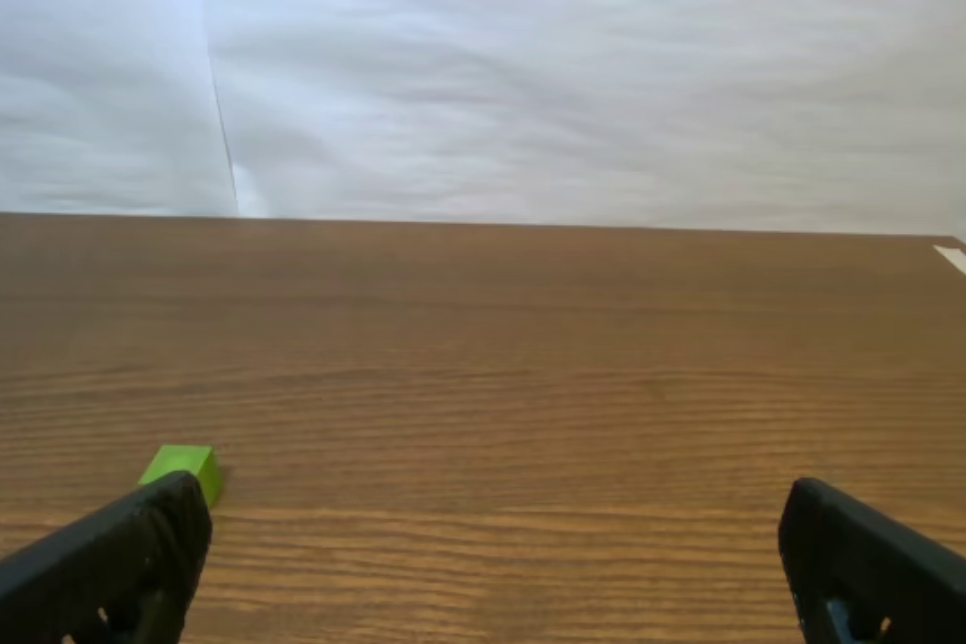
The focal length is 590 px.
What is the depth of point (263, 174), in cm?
60.8
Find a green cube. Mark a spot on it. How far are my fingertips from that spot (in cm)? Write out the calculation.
Where the fingertips would meet: pixel (492, 508), depth ≈ 9.9 cm
Green cube: pixel (177, 457), depth ≈ 30.4 cm
Forward = object depth - fingertip depth = 30.4 - 9.9 = 20.5 cm
Right of the fingertips ≈ -16.4 cm
Down from the fingertips ≈ 3.7 cm
Total distance = √(forward² + right² + down²) = √(20.5² + (-16.4)² + 3.7²) = 26.5 cm
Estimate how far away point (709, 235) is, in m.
0.648
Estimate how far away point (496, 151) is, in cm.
60.4
